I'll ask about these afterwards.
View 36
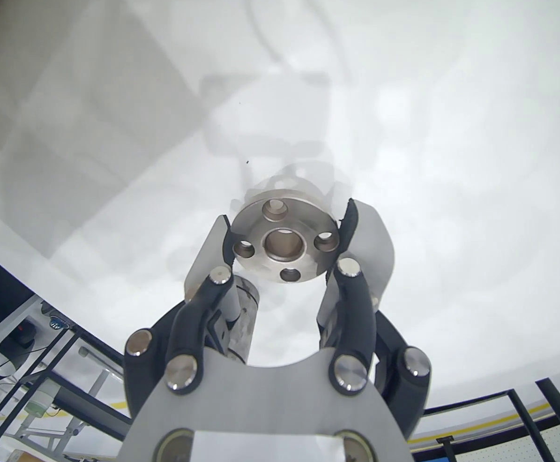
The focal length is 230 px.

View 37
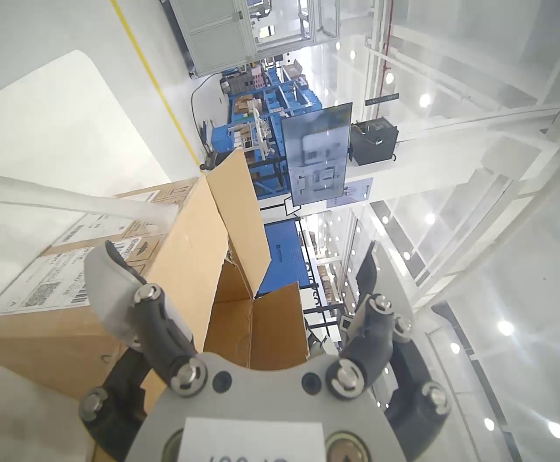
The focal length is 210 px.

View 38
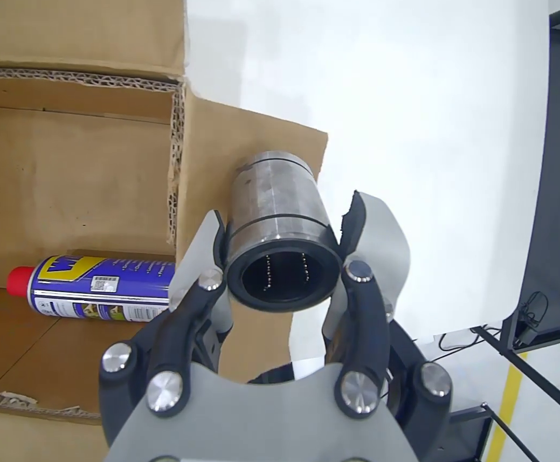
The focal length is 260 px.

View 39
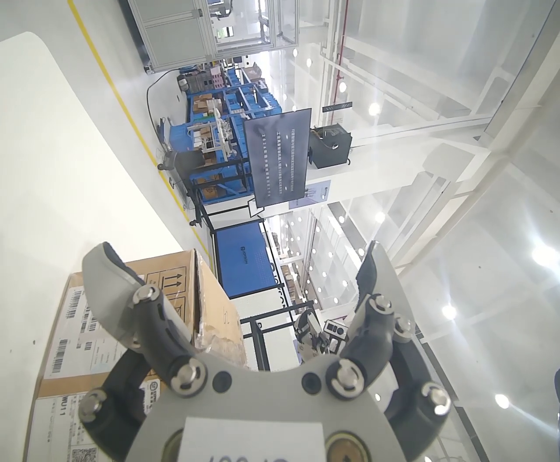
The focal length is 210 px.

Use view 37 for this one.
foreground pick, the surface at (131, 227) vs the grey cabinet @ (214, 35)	the surface at (131, 227)
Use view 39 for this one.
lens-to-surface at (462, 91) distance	540 cm
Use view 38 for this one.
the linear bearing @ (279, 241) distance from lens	9 cm
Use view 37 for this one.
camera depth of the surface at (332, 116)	236 cm
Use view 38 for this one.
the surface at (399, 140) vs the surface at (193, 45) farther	the surface at (399, 140)
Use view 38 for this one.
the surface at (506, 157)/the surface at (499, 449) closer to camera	the surface at (506, 157)
